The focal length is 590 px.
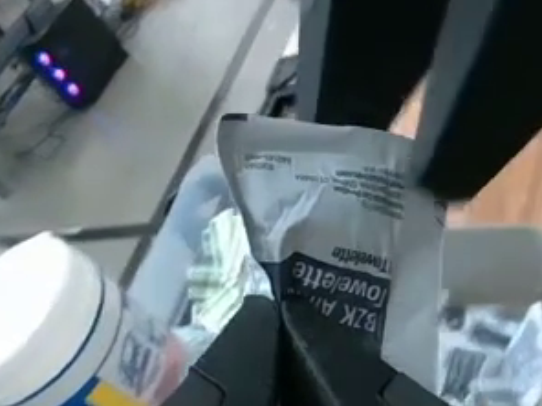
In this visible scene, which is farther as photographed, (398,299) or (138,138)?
(138,138)

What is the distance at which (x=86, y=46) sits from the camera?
341.6cm

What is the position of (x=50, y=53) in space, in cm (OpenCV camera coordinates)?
(-123.4, -83.3, 326.7)

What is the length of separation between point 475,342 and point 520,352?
33mm

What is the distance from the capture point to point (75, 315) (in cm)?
33.0

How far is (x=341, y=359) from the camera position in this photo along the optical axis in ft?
0.26

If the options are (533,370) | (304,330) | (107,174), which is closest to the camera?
(304,330)

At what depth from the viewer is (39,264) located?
352 mm

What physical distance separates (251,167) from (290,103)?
62.7cm

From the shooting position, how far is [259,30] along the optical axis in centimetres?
293.7

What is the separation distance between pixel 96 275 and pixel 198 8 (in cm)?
344.2

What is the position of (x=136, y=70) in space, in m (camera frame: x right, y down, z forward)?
(-0.796, -0.780, 3.481)

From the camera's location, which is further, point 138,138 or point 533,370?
point 138,138

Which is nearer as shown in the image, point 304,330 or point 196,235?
point 304,330

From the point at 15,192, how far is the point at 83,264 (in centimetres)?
319.6

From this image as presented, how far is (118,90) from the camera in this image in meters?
3.41

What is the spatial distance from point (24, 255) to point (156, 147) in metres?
2.38

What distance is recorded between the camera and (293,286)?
0.10m

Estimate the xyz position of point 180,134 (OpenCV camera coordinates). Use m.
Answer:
(-0.411, -0.307, 2.666)

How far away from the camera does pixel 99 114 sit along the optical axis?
333.9 centimetres

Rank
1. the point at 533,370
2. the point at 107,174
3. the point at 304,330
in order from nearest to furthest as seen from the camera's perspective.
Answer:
the point at 304,330, the point at 533,370, the point at 107,174

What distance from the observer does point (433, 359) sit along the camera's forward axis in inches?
4.34
